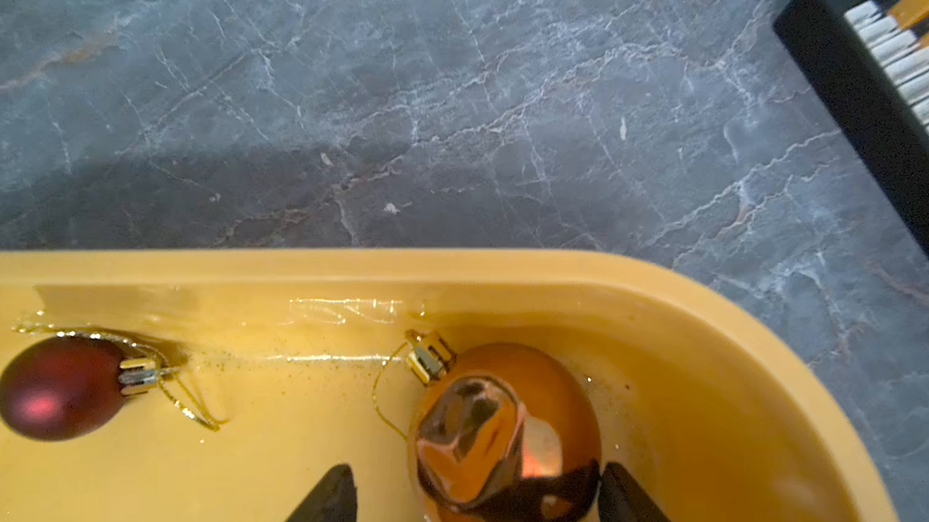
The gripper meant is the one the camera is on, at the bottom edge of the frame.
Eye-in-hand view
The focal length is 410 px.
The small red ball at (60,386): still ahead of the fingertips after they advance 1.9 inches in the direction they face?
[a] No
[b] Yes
a
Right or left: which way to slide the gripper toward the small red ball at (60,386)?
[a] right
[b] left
b
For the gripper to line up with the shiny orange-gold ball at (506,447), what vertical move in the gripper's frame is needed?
0.6 inches up
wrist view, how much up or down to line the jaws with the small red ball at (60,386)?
0.3 inches up
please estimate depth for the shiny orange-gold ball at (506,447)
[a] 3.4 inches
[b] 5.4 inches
a
